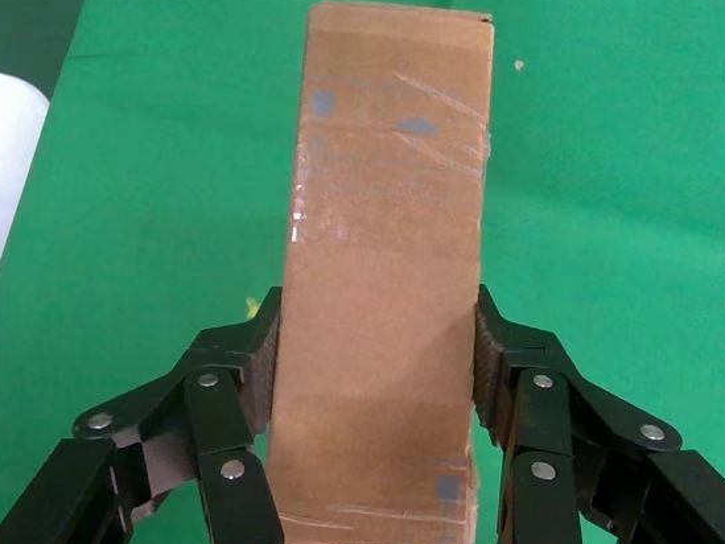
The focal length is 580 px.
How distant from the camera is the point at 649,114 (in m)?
0.400

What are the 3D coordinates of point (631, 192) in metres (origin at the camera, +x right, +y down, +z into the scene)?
(0.179, -0.053, 0.391)

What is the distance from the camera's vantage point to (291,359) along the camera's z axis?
0.468 ft

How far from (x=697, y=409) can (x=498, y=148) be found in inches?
8.29

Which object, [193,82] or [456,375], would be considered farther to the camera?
[193,82]

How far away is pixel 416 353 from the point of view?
145 mm

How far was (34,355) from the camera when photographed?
374 mm

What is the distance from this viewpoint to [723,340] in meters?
0.372

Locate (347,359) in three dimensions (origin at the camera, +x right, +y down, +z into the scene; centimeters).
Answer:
(-0.4, 2.2, 14.4)

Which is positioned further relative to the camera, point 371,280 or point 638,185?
point 638,185

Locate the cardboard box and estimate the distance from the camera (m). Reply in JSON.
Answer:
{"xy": [387, 222], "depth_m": 0.150}

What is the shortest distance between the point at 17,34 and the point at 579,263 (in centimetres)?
43.6

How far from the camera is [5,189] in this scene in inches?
15.84

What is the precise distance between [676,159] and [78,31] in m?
0.428

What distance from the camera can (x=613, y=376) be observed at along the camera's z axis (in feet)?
1.213

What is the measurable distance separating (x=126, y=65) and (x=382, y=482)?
14.81 inches

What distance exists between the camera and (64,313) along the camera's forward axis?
0.378m
